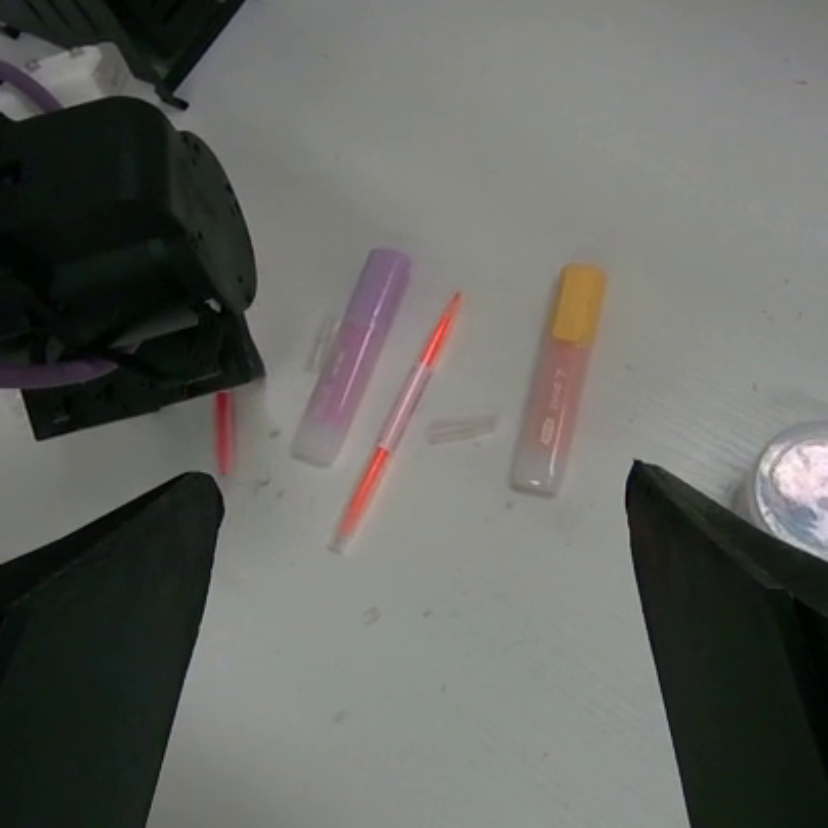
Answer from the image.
Input: Estimate the distance from the fingertips to the thin orange pen located at (420,375). A rough figure will do.
Output: 0.27 m
Input: From the jaws, how far left or right is the purple marker located at (371,313)? A rough figure will do.
Output: Left by 0.03 m
Input: How far forward until the jaws are level with the purple marker located at (371,313)? A rough figure will do.
Output: 0.22 m
